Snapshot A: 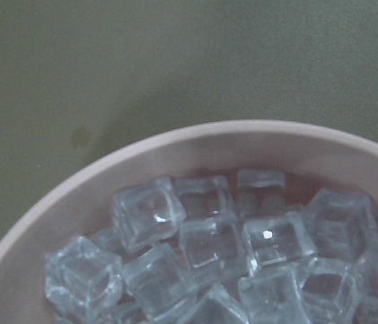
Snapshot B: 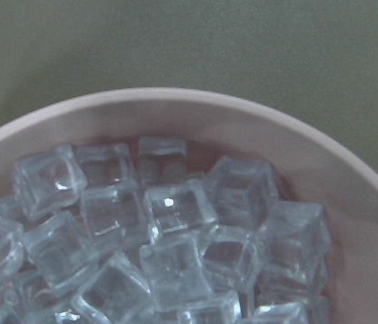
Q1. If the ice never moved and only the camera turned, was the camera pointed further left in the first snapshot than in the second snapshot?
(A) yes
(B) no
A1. A

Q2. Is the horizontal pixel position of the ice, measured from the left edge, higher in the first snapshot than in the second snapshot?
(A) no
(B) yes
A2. B

